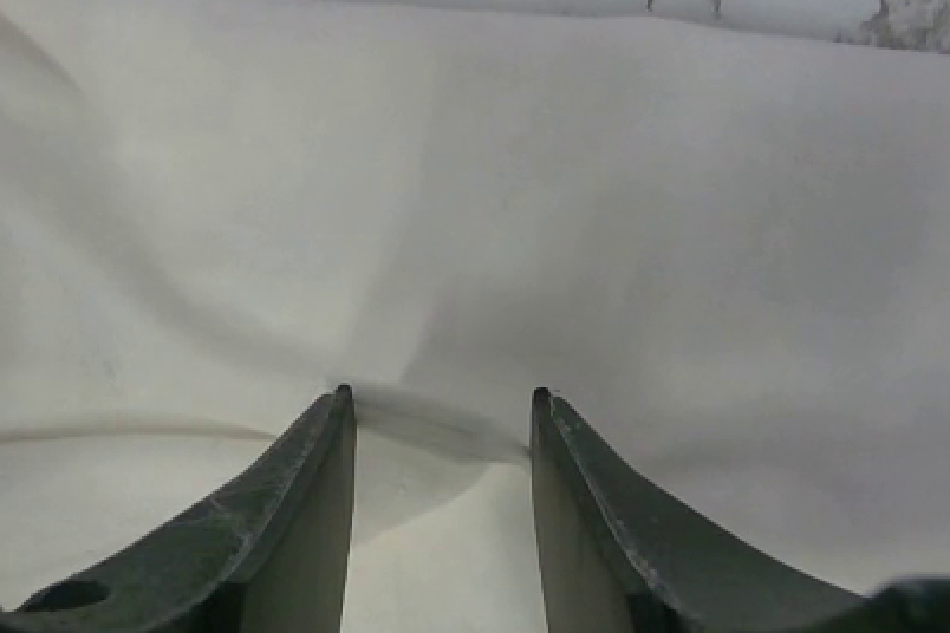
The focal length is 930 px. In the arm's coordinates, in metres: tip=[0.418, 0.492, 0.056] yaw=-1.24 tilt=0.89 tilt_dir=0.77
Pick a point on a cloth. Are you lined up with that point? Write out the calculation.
Cloth: at (646, 171)
Spot straight below the gripper: (504, 390)
Error right in the picture ≈ 0.026 m
Error up in the picture ≈ 0.040 m
Picture right, in the arm's axes = (cos(yaw), sin(yaw)) = (cos(-1.24), sin(-1.24)) = (0.325, -0.946)
Picture up, in the arm's axes = (-sin(yaw), cos(yaw)) = (0.946, 0.325)
Move = error right × picture right + error up × picture up = 0.026 × (0.325, -0.946) + 0.040 × (0.946, 0.325) = (0.046, -0.012) m
Goal = tip + move = (0.418, 0.492) + (0.046, -0.012) = (0.464, 0.480) m
Length of the move = √(0.046² + (-0.012)²) = 0.048 m
Lined up (within 0.02 m)? 0.048 ≥ 0.02, so no
